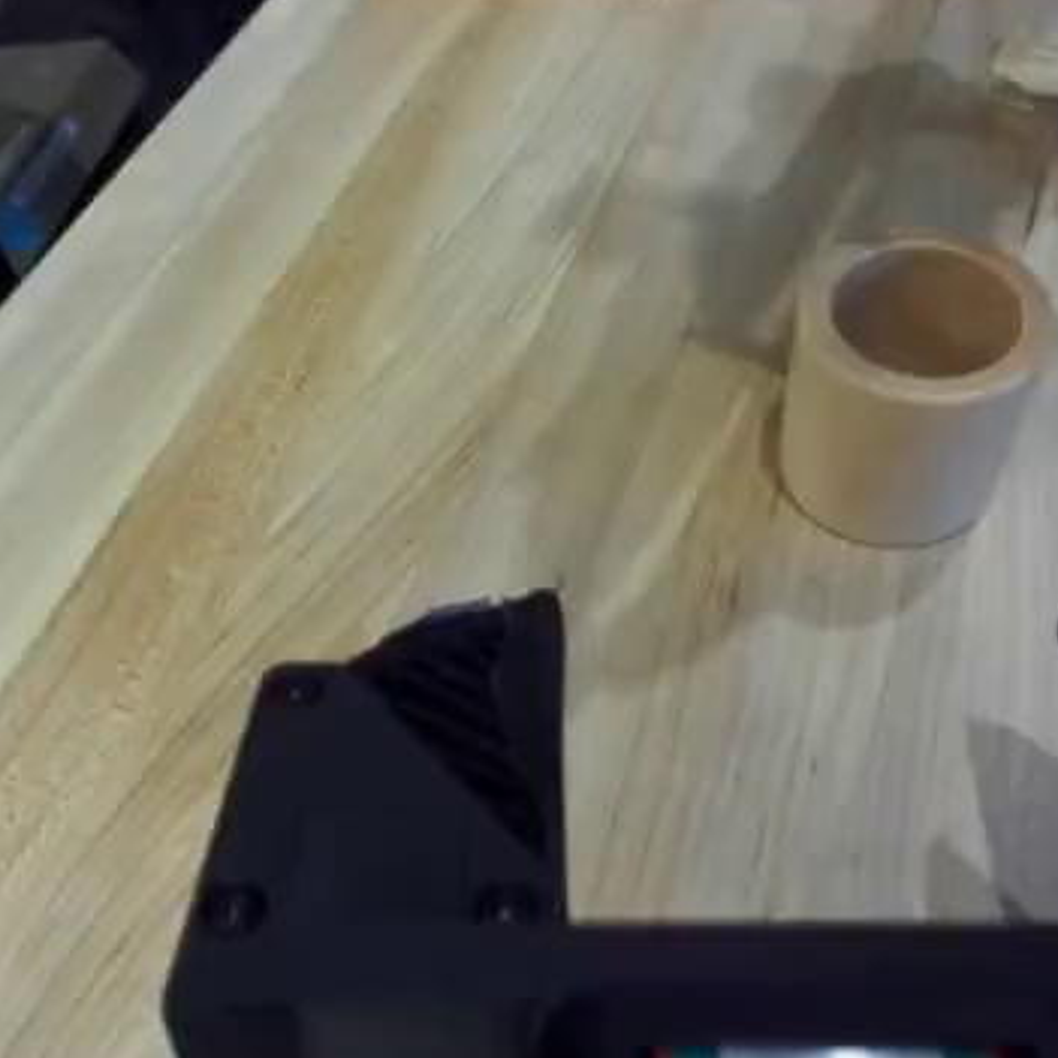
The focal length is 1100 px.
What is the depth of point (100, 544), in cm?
30.6
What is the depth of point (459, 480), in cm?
30.9
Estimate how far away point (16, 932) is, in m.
0.25
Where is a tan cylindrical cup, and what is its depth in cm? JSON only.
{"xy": [920, 305], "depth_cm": 27.9}
